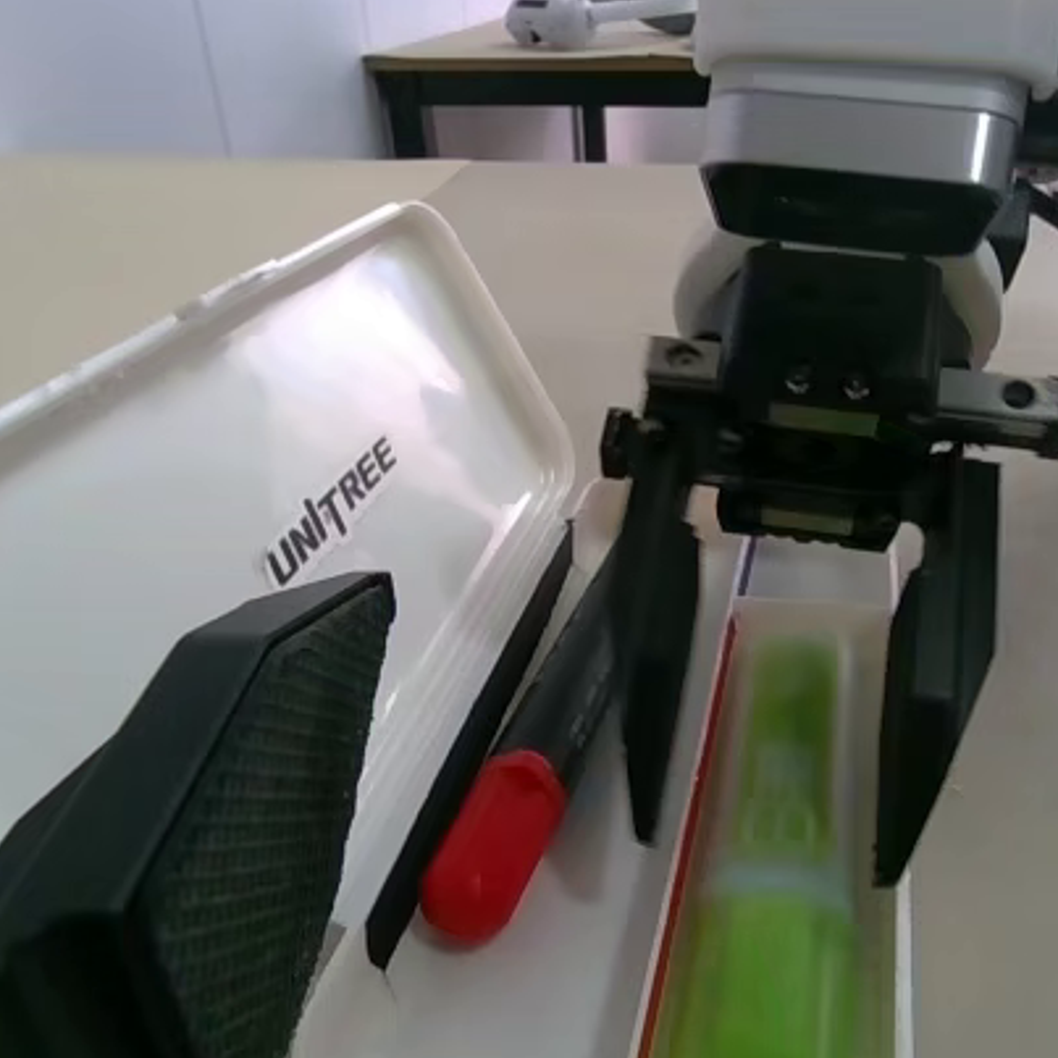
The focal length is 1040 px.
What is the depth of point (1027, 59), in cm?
12.6
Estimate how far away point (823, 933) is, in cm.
16.4
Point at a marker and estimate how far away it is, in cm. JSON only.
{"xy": [507, 820], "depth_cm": 18.1}
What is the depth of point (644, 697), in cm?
17.3
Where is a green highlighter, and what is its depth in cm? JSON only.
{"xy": [760, 1056], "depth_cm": 14.8}
